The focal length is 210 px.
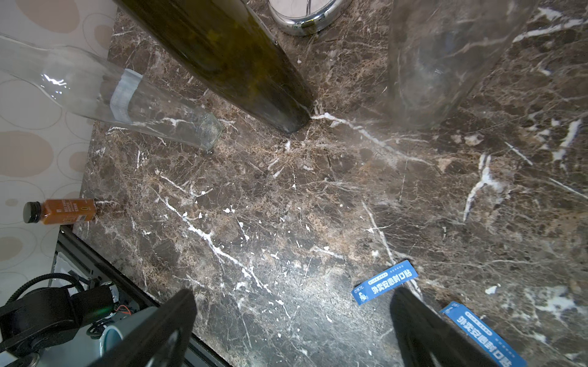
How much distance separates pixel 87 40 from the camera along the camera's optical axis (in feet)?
1.779

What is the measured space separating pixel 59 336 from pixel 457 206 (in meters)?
0.650

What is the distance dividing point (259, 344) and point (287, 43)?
43.7 centimetres

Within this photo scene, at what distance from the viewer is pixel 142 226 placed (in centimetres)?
44.2

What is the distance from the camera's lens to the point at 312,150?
29.7 cm

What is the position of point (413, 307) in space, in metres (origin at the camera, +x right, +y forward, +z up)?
(0.047, 0.080, -0.045)

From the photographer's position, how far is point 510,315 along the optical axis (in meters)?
0.204

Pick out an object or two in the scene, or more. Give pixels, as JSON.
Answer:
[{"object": "pale label band", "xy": [122, 95]}]

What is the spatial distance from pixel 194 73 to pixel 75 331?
522mm

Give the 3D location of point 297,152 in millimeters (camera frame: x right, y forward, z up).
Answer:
(7, 306, 42)

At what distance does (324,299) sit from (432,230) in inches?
6.20

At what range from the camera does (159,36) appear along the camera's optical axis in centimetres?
13.6

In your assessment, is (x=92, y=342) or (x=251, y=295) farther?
(x=92, y=342)

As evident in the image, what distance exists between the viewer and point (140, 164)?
0.456 meters

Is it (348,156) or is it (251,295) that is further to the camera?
(251,295)

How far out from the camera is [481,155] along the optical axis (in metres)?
0.220

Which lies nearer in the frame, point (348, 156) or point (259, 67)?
point (259, 67)

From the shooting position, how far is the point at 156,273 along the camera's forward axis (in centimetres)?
41.5
